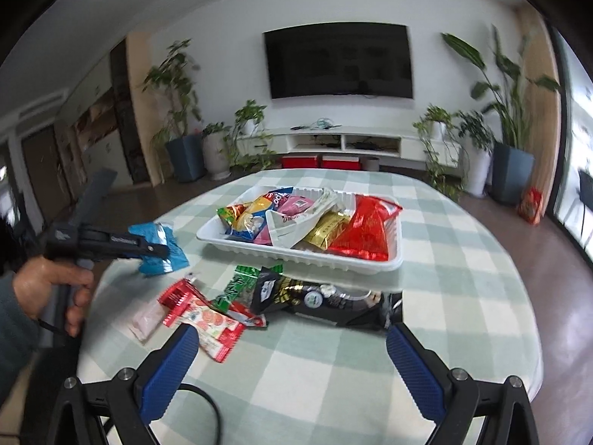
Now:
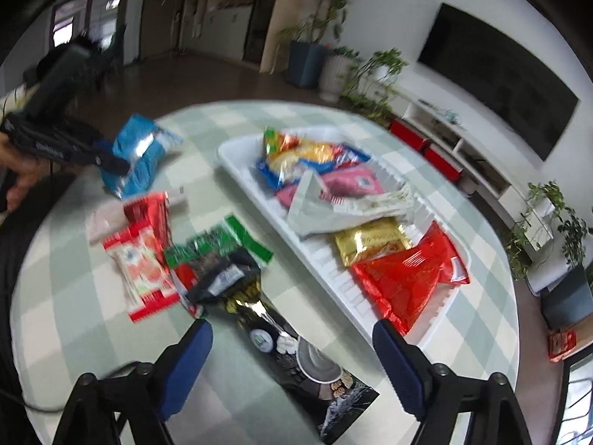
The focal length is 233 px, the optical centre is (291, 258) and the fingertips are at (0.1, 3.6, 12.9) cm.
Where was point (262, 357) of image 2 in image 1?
[320, 317]
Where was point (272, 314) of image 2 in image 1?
[308, 284]
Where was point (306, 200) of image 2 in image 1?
[277, 228]
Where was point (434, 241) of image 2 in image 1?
[363, 202]
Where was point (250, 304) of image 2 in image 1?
[293, 286]
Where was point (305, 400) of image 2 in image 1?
[363, 320]
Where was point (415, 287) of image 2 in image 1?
[371, 229]
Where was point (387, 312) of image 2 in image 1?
[367, 255]
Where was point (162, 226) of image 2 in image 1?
[198, 294]
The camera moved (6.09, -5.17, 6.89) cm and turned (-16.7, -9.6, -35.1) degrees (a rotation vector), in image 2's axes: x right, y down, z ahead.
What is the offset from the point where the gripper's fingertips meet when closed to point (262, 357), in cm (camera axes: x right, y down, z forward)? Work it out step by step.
Match in image 1: (320, 317)
Lens distortion: small
Without the rotation = (320, 317) rotated by (16.7, 9.6, 35.1) degrees = (338, 270)
Parallax in y = 270 - 357 = -87 px
Pixels from centre = 270 - 258 = 12 px
Depth = (focal length * move down - pixels from centre * move ahead) / parallax = (233 * (-5.17) - 12 * 6.89) / (-87) = (-1204.61 - 82.68) / (-87) = -1287.29 / (-87) = 14.8 cm
Right of the camera: about -1.9 cm
Down from the camera: about 6.7 cm
Offset = (right, down, depth) - fingertips = (-1.9, 6.7, 14.8) - (0.1, 3.6, 12.9) = (-2.0, 3.1, 1.9) cm
Between the fingers? no
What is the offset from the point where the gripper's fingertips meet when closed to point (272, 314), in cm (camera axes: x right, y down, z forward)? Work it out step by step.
Match in image 1: (308, 284)
Lens distortion: small
Without the rotation = (308, 284) rotated by (16.7, 9.6, 35.1) degrees = (348, 237)
Parallax in y = 237 - 314 = -77 px
Pixels from centre = 237 - 258 = -21 px
Depth = (focal length * move down - pixels from centre * move ahead) / parallax = (233 * (-5.17) - (-21) * 6.89) / (-77) = (-1204.61 - (-144.69)) / (-77) = -1059.92 / (-77) = 13.8 cm
Right of the camera = (x - centre x) * depth / focal length = (272 - 291) * 13.8 / 233 = -1.1 cm
Down from the camera = (y - centre y) * depth / focal length = (314 - 258) * 13.8 / 233 = 3.3 cm
Offset = (right, down, depth) - fingertips = (-1.1, 3.3, 13.8) - (0.1, 3.6, 12.9) = (-1.2, -0.3, 0.9) cm
Between the fingers? maybe
